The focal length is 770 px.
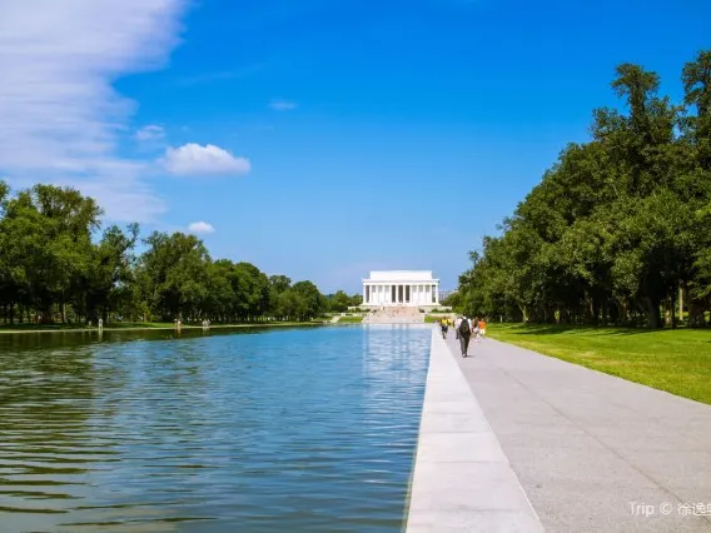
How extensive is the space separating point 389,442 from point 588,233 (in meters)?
49.4

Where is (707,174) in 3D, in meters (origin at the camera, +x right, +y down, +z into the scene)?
(24.13, -6.30, 53.19)

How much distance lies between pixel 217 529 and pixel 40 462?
4.54m

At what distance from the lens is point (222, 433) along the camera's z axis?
536 inches

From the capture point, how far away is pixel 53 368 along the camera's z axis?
28.6 meters

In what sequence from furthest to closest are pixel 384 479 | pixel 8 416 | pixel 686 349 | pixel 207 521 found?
pixel 686 349 > pixel 8 416 > pixel 384 479 > pixel 207 521

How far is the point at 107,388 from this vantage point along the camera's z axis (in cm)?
2135

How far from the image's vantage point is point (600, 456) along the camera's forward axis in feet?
32.1

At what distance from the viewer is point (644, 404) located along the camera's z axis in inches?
588

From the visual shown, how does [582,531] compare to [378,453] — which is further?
[378,453]

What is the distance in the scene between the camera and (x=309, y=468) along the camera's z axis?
34.9 feet

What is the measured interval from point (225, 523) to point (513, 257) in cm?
6700

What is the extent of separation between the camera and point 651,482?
8.30 m

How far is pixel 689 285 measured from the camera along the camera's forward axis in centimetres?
5638

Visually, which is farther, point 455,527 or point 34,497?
point 34,497

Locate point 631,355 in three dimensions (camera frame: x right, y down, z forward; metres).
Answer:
(11.05, 3.59, 31.05)

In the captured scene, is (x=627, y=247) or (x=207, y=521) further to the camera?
(x=627, y=247)

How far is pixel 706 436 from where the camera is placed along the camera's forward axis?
11171 millimetres

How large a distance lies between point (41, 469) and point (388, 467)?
479cm

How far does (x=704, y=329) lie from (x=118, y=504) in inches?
2061

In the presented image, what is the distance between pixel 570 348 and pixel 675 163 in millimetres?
26063

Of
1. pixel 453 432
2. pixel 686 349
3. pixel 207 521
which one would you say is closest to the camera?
pixel 207 521

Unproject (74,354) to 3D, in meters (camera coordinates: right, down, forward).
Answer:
(-13.84, 4.35, 37.66)
